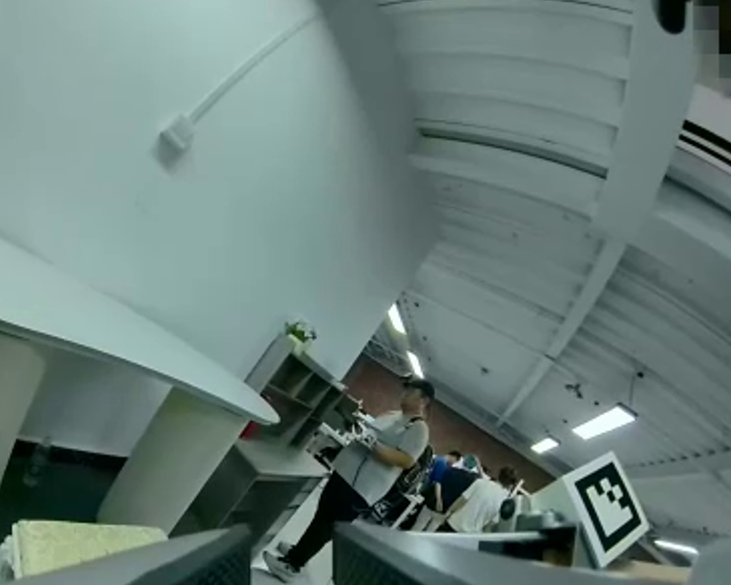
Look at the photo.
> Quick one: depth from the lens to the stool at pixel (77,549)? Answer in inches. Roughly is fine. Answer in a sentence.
Along the camera's viewing axis, the stool at pixel (77,549) is 9 inches out.
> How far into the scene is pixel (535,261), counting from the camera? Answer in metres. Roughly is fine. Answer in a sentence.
In this image, the depth of pixel (535,261) is roughly 2.39 metres.
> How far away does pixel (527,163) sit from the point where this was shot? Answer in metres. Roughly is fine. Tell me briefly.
Pixel (527,163) lies at roughly 1.80 metres from the camera.
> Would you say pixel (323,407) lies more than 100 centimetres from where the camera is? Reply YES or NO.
YES
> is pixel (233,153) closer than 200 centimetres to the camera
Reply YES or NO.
YES
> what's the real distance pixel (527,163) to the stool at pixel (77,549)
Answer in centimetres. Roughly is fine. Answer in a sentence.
The straight-line distance between pixel (527,163) and the stool at pixel (77,549) is 246 centimetres.
